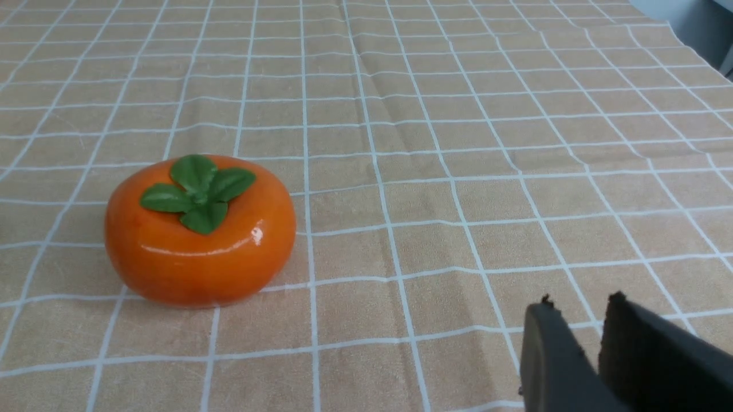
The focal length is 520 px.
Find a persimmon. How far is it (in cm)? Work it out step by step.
Pixel: (199, 216)
Edges: (105, 231), (295, 231)
Apparent size = 295 - 105 = 190 px
Real size ≈ 8.6 cm
Distance from the camera = focal length * real size / apparent size = 520 * 8.6 / 190 = 23.5 cm
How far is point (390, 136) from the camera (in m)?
0.389
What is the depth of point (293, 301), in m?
0.270
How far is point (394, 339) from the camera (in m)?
0.255
